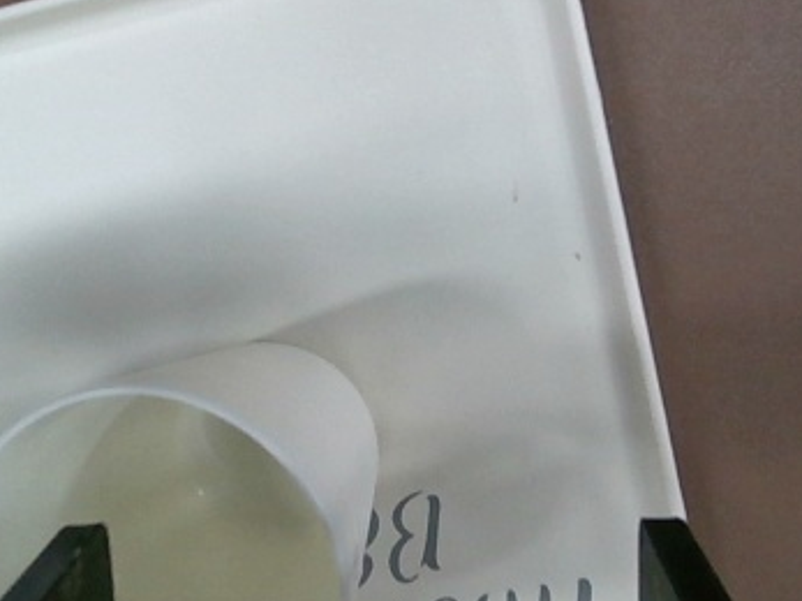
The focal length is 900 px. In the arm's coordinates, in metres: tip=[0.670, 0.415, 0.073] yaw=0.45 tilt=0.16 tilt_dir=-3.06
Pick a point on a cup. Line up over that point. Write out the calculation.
Cup: at (225, 465)
Where the gripper would land: (431, 420)
Gap right in the image ≈ -0.054 m
Gap up in the image ≈ -0.011 m
Image right, in the arm's axes = (cos(yaw), sin(yaw)) = (cos(0.45), sin(0.45)) = (0.900, 0.435)
Image up, in the arm's axes = (-sin(yaw), cos(yaw)) = (-0.435, 0.900)
Move = gap right * image right + gap up * image up = -0.054 * (0.900, 0.435) + (-0.011) * (-0.435, 0.900) = (-0.044, -0.033) m
New position = tip + move = (0.670, 0.415) + (-0.044, -0.033) = (0.626, 0.382) m
Distance to move = sqrt((-0.044)^2 + (-0.033)^2) = 0.055 m
Lined up already (within 0.02 m)? 0.055 >= 0.02, so no
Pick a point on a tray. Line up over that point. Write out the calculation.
Tray: at (322, 137)
Where the gripper would land: (431, 420)
Gap right in the image ≈ -0.028 m
Gap up in the image ≈ 0.075 m
Image right, in the arm's axes = (cos(yaw), sin(yaw)) = (cos(0.45), sin(0.45)) = (0.900, 0.435)
Image up, in the arm's axes = (-sin(yaw), cos(yaw)) = (-0.435, 0.900)
Move = gap right * image right + gap up * image up = -0.028 * (0.900, 0.435) + 0.075 * (-0.435, 0.900) = (-0.058, 0.055) m
New position = tip + move = (0.670, 0.415) + (-0.058, 0.055) = (0.612, 0.470) m
Distance to move = sqrt((-0.058)^2 + 0.055^2) = 0.080 m
Lined up already (within 0.02 m)? 0.080 >= 0.02, so no
